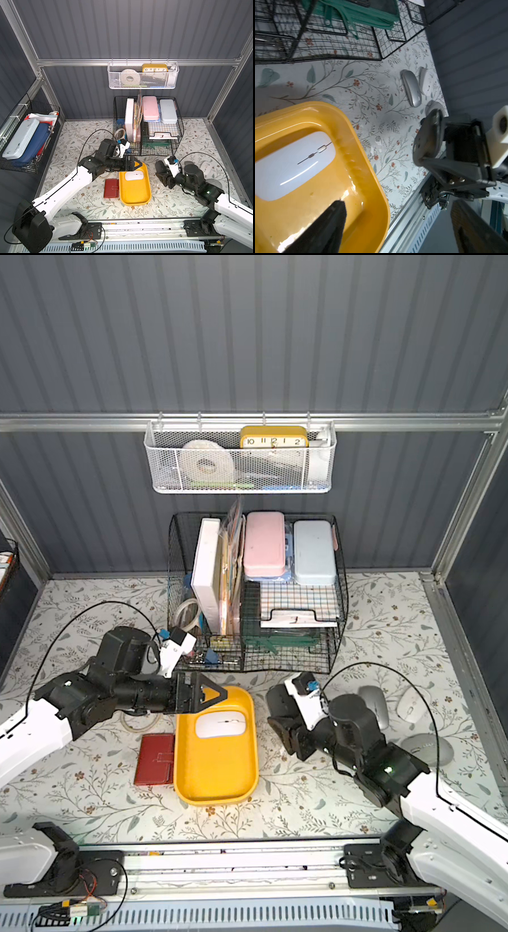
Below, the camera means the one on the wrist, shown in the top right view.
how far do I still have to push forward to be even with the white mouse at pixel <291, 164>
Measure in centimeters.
8.9 cm
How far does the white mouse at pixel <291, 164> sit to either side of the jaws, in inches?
5.6 in to the left
